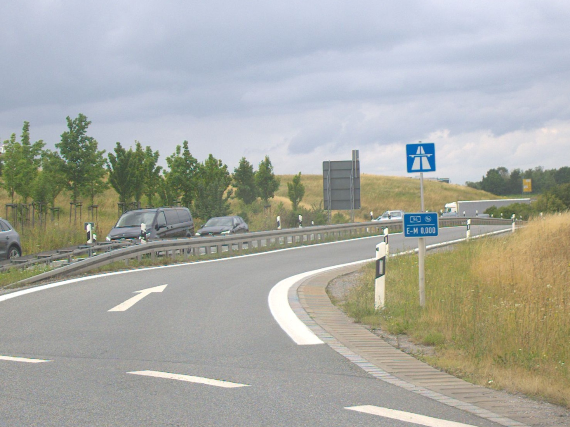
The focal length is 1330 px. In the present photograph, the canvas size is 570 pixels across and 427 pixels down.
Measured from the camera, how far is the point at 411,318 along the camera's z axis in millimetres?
16810

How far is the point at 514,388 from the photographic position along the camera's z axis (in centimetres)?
1069

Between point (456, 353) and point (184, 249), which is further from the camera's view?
point (184, 249)

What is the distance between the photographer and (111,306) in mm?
20708

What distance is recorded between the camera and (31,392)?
10892mm

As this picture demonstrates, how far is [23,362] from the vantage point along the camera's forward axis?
13153mm

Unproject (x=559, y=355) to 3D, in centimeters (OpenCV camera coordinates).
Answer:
(252, 130, 1230)

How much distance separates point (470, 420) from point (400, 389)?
154 centimetres

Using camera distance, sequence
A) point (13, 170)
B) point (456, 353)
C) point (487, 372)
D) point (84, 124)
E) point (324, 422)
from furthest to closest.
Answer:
point (84, 124) → point (13, 170) → point (456, 353) → point (487, 372) → point (324, 422)

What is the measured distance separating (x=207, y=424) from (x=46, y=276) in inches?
786

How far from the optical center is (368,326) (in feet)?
54.0

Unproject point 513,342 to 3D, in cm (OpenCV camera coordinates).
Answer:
(230, 129, 1344)

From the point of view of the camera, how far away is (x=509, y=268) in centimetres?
2723

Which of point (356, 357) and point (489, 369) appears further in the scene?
point (356, 357)

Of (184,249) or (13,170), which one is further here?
(13,170)

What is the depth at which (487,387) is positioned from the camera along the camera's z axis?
10984mm

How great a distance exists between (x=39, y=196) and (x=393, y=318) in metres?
64.7

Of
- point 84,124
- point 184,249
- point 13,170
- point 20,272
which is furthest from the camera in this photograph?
point 84,124

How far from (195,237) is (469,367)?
34716 mm

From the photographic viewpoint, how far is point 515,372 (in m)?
11.7

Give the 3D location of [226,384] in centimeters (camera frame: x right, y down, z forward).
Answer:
(-49, 143, 1116)

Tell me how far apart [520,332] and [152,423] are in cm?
503

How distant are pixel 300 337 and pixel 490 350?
11.2 ft
